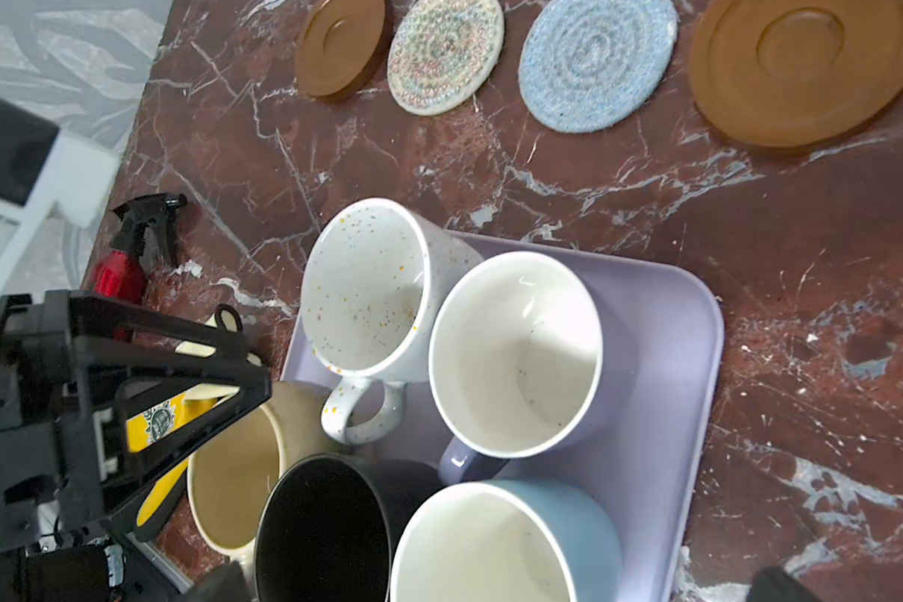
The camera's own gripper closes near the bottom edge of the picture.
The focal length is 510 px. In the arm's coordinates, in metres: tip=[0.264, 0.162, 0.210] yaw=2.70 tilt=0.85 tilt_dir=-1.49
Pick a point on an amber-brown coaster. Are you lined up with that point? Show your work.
Amber-brown coaster: pixel (809, 43)
Going straight down, the gripper lands at: (672, 488)
Offset right in the image ≈ 0.089 m
Offset up in the image ≈ 0.214 m
Image right, in the arm's axes = (cos(yaw), sin(yaw)) = (cos(2.70), sin(2.70)) = (-0.904, 0.427)
Image up, in the arm's axes = (-sin(yaw), cos(yaw)) = (-0.427, -0.904)
Move = offset right × image right + offset up × image up = 0.089 × (-0.904, 0.427) + 0.214 × (-0.427, -0.904) = (-0.172, -0.155) m
Target = tip + move = (0.264, 0.162) + (-0.172, -0.155) = (0.092, 0.007) m
Distance to move = √((-0.172)² + (-0.155)²) = 0.232 m
Lined up (within 0.02 m)? 0.232 ≥ 0.02, so no
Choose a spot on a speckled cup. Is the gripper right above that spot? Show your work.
Speckled cup: pixel (386, 264)
Going straight down, the gripper lands at: (672, 488)
Offset right in the image ≈ -0.158 m
Offset up in the image ≈ 0.127 m
Image right, in the arm's axes = (cos(yaw), sin(yaw)) = (cos(2.70), sin(2.70)) = (-0.904, 0.427)
Image up, in the arm's axes = (-sin(yaw), cos(yaw)) = (-0.427, -0.904)
Move = offset right × image right + offset up × image up = -0.158 × (-0.904, 0.427) + 0.127 × (-0.427, -0.904) = (0.089, -0.182) m
Target = tip + move = (0.264, 0.162) + (0.089, -0.182) = (0.353, -0.020) m
Distance to move = √(0.089² + (-0.182)²) = 0.203 m
Lined up (within 0.02 m)? 0.203 ≥ 0.02, so no
